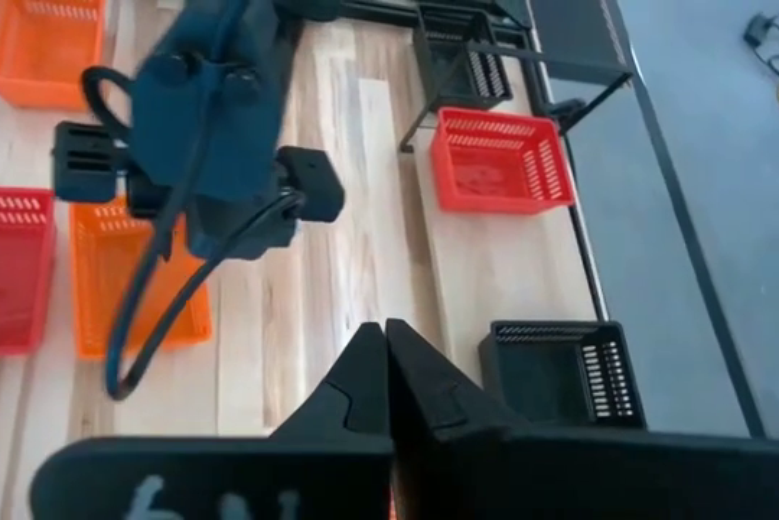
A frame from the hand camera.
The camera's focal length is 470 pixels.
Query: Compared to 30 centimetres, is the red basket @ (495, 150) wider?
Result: No.
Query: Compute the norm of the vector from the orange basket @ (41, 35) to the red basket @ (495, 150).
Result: Approximately 57.5 centimetres.
